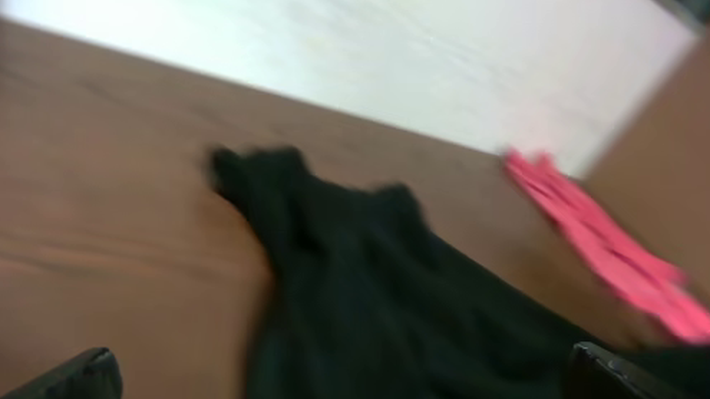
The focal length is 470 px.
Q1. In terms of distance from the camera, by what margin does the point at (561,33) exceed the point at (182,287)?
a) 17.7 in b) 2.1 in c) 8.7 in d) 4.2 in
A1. a)

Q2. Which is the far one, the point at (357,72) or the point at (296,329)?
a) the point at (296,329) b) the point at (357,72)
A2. b)

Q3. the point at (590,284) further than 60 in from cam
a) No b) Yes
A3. a)

